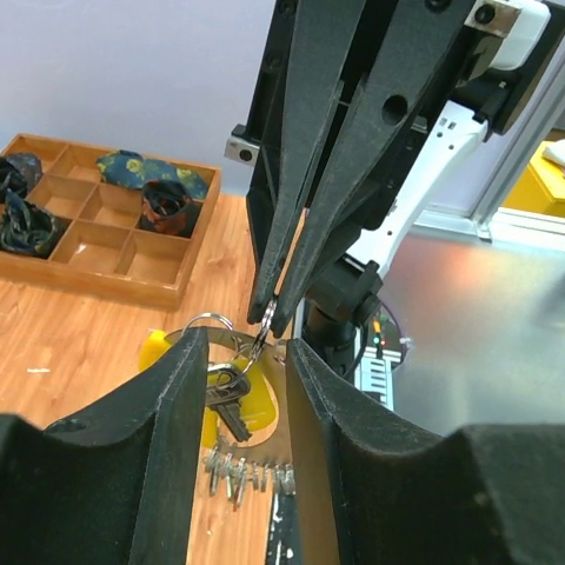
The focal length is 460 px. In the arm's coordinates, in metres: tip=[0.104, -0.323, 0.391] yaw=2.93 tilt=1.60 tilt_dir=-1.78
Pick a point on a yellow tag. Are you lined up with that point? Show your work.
Yellow tag: pixel (256, 403)
Going straight down, the gripper lands at: (239, 381)
Offset right in the picture ≈ 0.007 m
Offset up in the picture ≈ 0.000 m
Picture right, in the arm's axes = (cos(yaw), sin(yaw)) = (cos(2.93), sin(2.93)) = (-0.978, 0.210)
Picture up, in the arm's axes = (-sin(yaw), cos(yaw)) = (-0.210, -0.978)
Move = offset right × picture right + offset up × picture up = 0.007 × (-0.978, 0.210) + 0.000 × (-0.210, -0.978) = (-0.007, 0.001) m
Target = tip + move = (0.104, -0.323) + (-0.007, 0.001) = (0.097, -0.322) m
Distance to move = √((-0.007)² + 0.001²) = 0.007 m
Lined up (within 0.02 m)? 0.007 < 0.02, so yes
